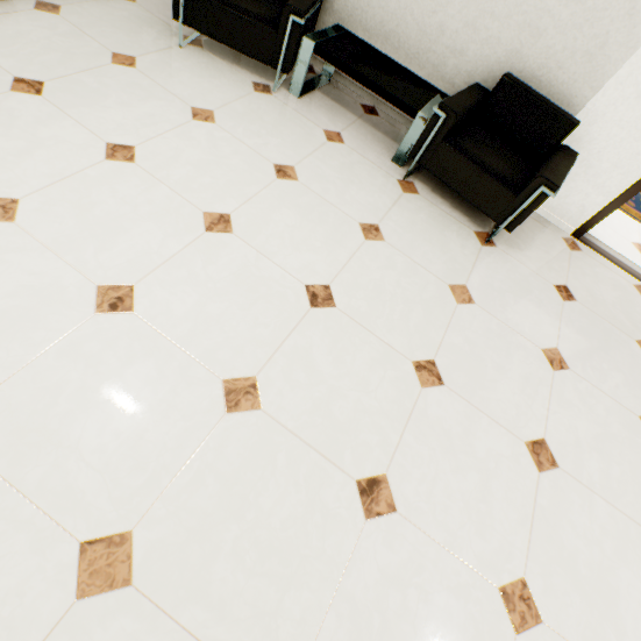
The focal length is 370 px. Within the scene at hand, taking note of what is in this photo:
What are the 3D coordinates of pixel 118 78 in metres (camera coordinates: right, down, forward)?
(-1.44, -1.72, 2.53)

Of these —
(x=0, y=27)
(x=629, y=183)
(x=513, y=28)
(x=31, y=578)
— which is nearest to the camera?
(x=31, y=578)

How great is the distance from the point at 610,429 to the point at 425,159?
223 centimetres

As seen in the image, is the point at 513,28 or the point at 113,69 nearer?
the point at 113,69

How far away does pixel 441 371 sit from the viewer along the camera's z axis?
2180 millimetres

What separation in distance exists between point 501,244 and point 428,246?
77 centimetres

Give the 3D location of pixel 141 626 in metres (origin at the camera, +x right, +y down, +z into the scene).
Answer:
(-0.58, 0.98, 1.21)

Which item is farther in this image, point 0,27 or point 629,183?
point 629,183

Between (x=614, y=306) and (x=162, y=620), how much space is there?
3692 mm

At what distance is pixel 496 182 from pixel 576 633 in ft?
8.43

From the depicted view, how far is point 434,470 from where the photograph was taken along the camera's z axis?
1.85 meters

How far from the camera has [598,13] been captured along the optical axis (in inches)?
100

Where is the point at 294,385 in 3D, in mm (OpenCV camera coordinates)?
(-129, 314, 1820)

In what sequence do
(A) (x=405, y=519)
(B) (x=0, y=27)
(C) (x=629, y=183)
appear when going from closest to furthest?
(A) (x=405, y=519)
(B) (x=0, y=27)
(C) (x=629, y=183)

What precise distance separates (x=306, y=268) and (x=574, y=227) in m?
2.80

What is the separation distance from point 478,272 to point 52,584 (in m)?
2.84

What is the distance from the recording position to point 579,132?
3.02 metres

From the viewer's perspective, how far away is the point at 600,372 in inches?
105

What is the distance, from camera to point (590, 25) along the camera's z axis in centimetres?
260

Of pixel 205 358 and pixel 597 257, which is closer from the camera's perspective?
pixel 205 358

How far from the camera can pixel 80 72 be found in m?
2.43

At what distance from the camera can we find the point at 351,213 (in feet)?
8.66

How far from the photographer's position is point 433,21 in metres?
2.98
